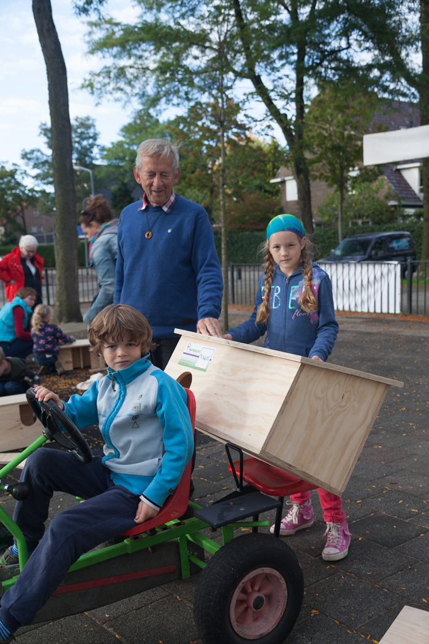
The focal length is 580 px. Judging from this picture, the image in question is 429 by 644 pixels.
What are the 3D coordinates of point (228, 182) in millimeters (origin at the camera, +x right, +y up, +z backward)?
(256, 2469, -10336)

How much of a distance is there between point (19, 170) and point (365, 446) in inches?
2259

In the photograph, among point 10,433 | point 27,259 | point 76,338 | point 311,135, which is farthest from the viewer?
point 311,135

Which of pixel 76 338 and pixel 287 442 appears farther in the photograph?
pixel 76 338

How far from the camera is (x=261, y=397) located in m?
2.45

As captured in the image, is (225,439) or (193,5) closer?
(225,439)

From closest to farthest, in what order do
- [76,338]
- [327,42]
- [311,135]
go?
[76,338], [327,42], [311,135]

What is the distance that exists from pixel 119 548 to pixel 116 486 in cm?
24

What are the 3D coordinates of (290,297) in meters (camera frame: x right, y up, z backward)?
(0.40, 0.13, -3.08)

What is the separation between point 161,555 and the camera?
248 cm

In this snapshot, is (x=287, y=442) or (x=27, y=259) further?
(x=27, y=259)

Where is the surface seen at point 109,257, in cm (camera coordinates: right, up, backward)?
(-106, 65, -588)

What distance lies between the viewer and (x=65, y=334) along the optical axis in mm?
8148

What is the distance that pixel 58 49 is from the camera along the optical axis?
487 inches

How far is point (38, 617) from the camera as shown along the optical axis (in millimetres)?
2188

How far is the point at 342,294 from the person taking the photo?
15.1 m

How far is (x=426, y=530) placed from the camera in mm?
3268

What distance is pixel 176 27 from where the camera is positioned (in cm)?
952

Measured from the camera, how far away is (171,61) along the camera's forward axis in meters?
9.58

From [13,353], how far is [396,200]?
28734 mm

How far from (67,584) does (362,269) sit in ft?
42.3

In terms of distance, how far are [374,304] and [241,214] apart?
85.6 feet

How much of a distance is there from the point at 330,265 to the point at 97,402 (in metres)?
13.3
